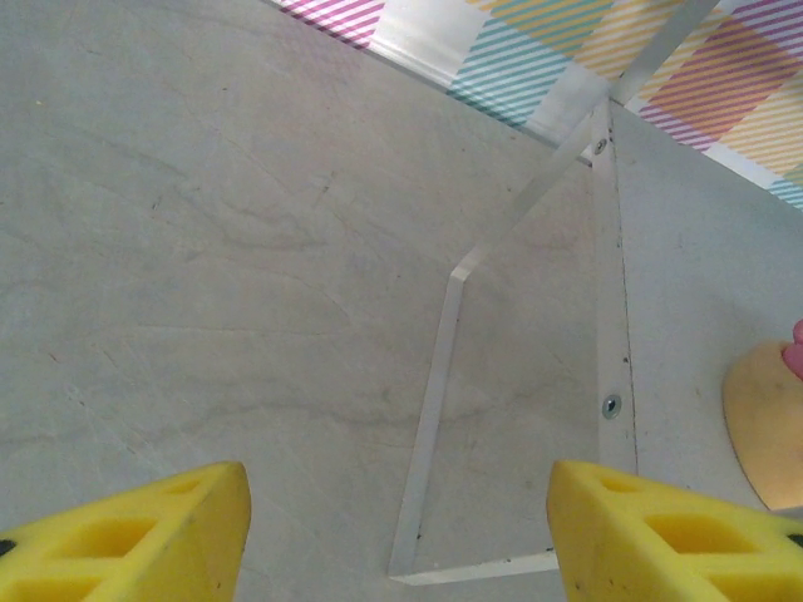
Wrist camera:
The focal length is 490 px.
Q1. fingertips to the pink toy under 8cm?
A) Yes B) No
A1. B

